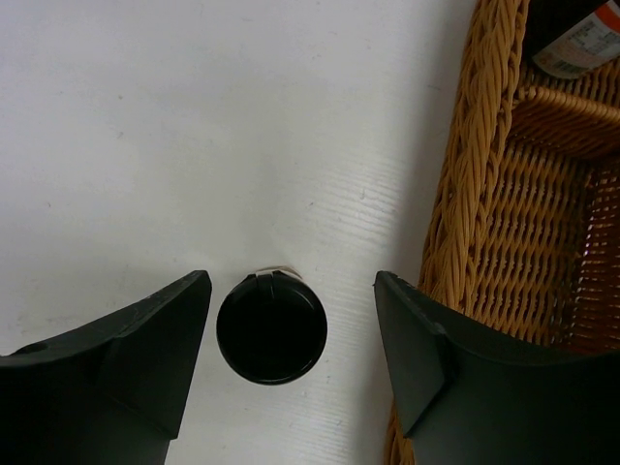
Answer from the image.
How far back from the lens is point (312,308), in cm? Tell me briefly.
About 14.0 centimetres.
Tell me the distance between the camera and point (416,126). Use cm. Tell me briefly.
Around 25.3 centimetres.
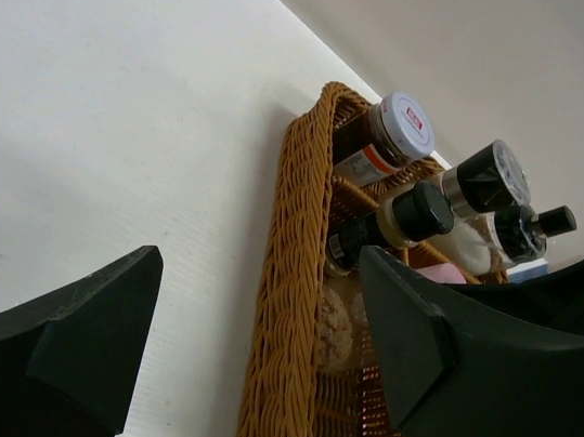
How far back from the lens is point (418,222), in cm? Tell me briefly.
About 29.4 centimetres.
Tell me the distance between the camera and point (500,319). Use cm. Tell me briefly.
Around 8.4 centimetres.
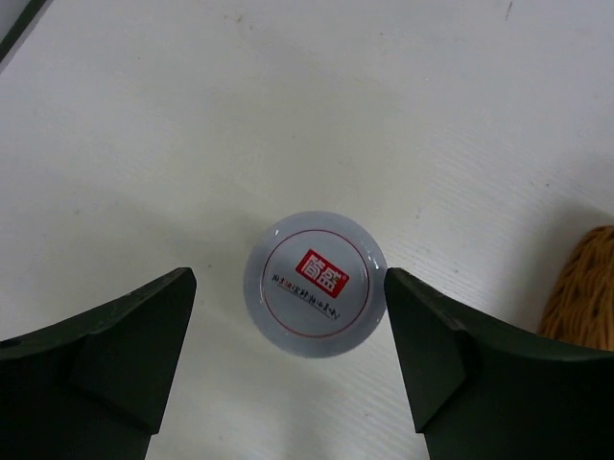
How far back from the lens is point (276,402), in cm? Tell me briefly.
About 24.0 centimetres.
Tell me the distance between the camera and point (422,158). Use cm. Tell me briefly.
Around 25.9 centimetres.
